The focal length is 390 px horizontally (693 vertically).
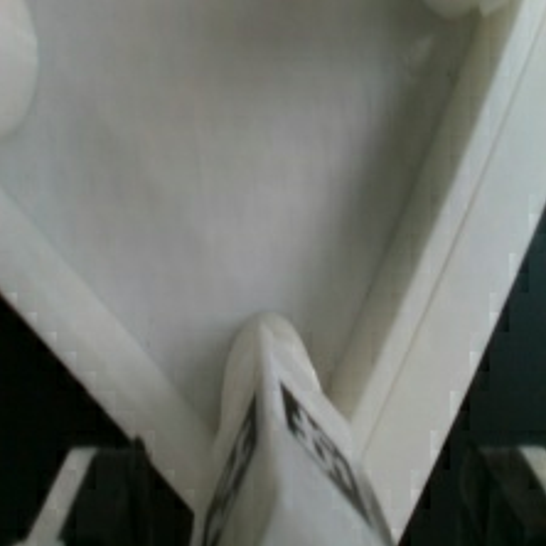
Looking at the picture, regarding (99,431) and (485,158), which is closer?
(485,158)

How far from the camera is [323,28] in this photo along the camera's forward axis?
138 millimetres

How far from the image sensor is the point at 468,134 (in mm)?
122

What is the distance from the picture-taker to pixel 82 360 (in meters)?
0.114

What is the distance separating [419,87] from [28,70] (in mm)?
133

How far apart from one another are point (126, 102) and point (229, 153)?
36 mm

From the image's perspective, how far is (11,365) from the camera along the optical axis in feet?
0.450

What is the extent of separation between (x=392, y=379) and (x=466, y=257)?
0.105 feet

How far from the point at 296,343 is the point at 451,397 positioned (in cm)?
5.1

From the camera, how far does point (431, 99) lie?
14.3 cm

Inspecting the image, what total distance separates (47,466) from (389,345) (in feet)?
0.401

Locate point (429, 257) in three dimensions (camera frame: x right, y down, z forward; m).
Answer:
(0.049, -0.003, 0.122)

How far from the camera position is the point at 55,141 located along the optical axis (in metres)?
0.132

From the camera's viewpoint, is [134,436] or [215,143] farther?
[215,143]

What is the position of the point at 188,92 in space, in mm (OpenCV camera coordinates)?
(-29, -35, 135)

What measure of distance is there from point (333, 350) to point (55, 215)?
102 mm

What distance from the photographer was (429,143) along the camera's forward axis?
0.474 feet

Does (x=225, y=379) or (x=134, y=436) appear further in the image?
(x=225, y=379)

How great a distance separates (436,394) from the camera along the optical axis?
12.5 cm

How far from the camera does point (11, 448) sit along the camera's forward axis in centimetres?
14.0

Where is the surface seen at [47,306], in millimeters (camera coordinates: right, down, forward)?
(-65, 5, 114)
